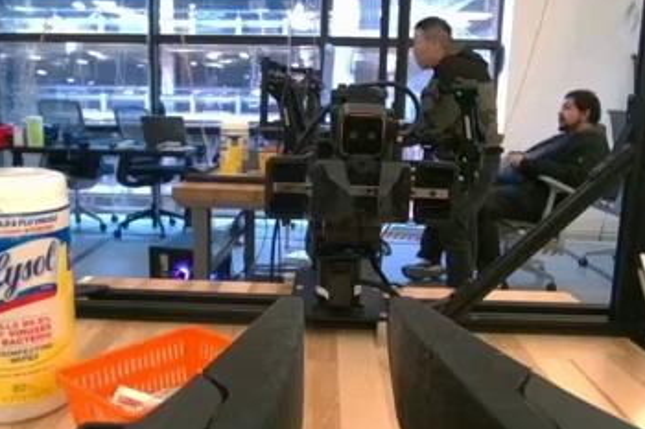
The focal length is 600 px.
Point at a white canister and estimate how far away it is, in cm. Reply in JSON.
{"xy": [2, 207], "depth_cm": 49.3}
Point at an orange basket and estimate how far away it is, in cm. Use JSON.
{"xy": [153, 365], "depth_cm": 57.3}
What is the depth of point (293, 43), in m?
4.571
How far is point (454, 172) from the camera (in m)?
0.611
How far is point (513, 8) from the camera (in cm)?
419.7
